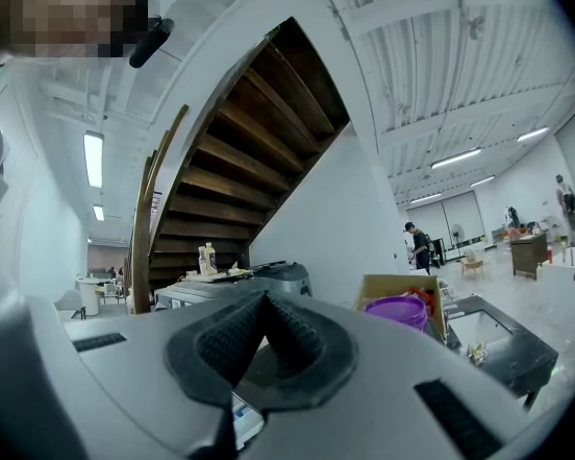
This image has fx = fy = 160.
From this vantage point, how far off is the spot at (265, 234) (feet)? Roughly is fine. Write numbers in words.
seven feet
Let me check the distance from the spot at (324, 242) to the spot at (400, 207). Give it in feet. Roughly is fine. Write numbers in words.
seventeen feet
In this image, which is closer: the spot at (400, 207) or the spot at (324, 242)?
the spot at (324, 242)
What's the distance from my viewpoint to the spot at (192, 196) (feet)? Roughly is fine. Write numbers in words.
four feet
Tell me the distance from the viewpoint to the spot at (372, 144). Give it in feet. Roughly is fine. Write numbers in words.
six feet
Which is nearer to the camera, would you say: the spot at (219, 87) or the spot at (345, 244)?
the spot at (219, 87)
